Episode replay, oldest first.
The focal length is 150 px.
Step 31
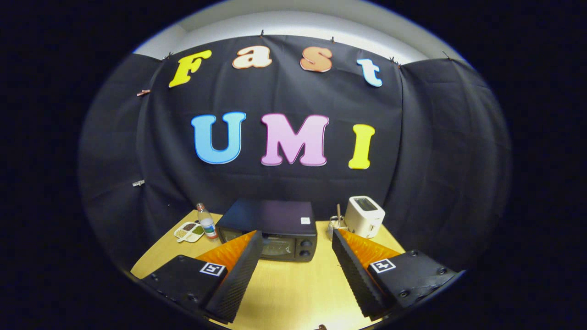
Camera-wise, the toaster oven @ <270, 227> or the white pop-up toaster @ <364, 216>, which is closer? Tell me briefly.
The toaster oven, I think.
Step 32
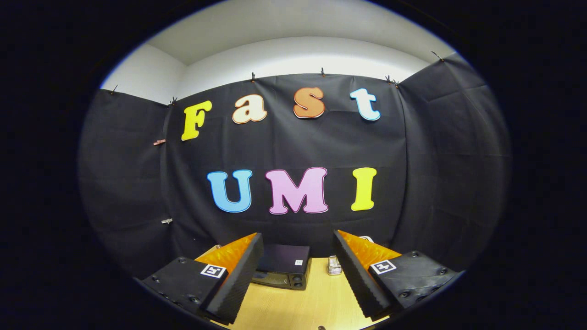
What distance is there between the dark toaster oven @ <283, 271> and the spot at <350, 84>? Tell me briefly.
~149.3 centimeters
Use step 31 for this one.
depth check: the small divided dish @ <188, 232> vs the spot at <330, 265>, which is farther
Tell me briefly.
That would be the small divided dish @ <188, 232>.
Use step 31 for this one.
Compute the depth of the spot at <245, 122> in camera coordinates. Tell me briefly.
Its depth is about 76.8 centimeters.
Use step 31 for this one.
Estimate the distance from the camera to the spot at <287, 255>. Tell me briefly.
43.1 centimeters or so.
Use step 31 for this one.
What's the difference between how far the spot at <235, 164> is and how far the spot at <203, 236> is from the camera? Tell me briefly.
29.5 centimeters, approximately.
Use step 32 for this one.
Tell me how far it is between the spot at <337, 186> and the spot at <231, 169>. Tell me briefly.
Roughly 70.4 centimeters in a straight line.
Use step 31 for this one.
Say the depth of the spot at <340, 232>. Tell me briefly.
Roughly 13.3 centimeters from the viewpoint.
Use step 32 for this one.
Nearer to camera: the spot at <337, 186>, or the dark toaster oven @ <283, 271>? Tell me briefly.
The dark toaster oven @ <283, 271>, by the look of it.
